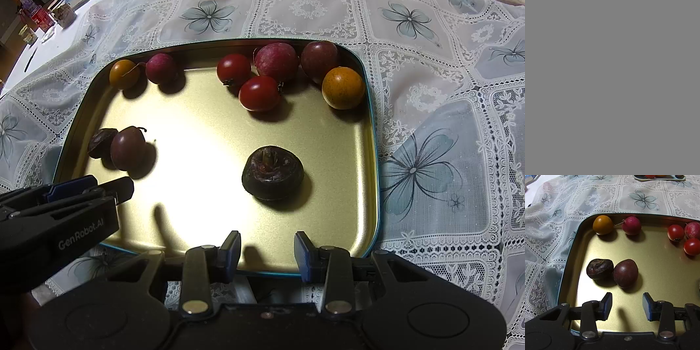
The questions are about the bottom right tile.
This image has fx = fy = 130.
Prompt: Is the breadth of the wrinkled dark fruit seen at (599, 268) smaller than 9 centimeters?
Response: Yes

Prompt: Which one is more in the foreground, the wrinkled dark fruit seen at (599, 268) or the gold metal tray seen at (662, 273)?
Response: That would be the wrinkled dark fruit.

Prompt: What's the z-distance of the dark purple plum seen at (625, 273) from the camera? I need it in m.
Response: It's about 0.183 meters away.

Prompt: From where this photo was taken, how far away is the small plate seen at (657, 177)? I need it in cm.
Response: That's 36.5 centimeters.

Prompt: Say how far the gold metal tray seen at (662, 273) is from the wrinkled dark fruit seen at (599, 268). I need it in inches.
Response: About 4.1 inches.

